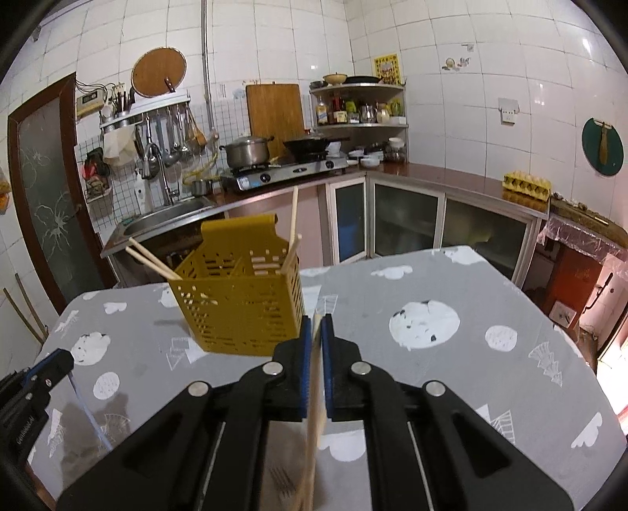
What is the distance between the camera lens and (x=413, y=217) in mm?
1315

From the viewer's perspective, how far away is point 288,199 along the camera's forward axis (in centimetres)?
126.3

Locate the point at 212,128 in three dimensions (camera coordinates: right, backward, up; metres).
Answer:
(-0.653, -1.286, 0.825)

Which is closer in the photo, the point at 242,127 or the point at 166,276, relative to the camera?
the point at 166,276

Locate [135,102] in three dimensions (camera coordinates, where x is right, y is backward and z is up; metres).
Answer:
(-1.082, -0.923, 0.937)

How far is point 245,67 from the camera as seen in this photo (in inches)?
49.13

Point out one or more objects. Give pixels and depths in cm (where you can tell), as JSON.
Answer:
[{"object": "egg carton", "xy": [525, 182]}, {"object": "holder", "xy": [239, 298], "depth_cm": 25.6}, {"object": "wooden chopstick", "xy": [312, 432]}]

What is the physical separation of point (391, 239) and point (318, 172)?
2.120ft

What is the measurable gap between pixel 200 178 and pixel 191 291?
53.45 inches

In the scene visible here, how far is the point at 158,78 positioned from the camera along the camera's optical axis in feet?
3.09

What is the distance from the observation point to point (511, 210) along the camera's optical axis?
786 mm

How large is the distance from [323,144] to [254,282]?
133.7 centimetres

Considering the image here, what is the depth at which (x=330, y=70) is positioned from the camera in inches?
63.60

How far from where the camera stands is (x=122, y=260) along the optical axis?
2.793 ft

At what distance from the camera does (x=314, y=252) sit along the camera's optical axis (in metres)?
1.52

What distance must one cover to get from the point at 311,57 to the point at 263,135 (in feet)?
2.79

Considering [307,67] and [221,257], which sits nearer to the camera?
[221,257]

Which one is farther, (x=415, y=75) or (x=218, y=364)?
(x=415, y=75)
